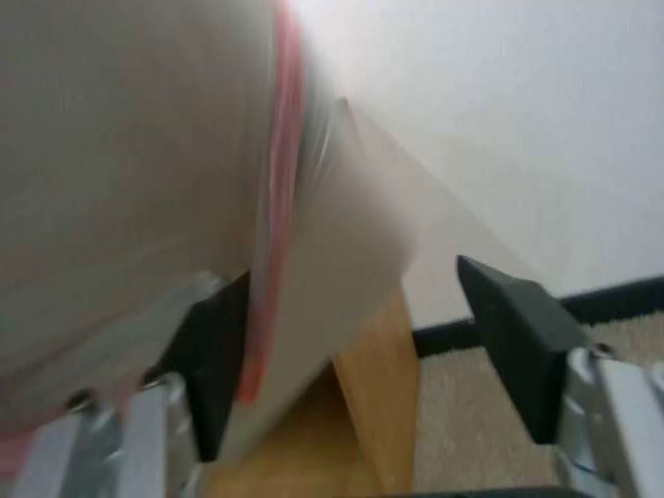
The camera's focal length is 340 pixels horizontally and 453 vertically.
The camera sees the surface at (x=530, y=81) at a depth of 0.528 meters.
From where the picture was taken, the surface at (x=577, y=281) is about 0.600 meters away.
Relative to the camera, the surface at (x=457, y=115) sits at a depth of 0.574 meters.
The distance between the camera and the surface at (x=602, y=77) comes out to 0.500 meters.
Seen from the camera, the surface at (x=438, y=400) lies at a depth of 0.633 meters.
Relative to the camera, the surface at (x=620, y=263) sits at a depth of 0.571 meters.
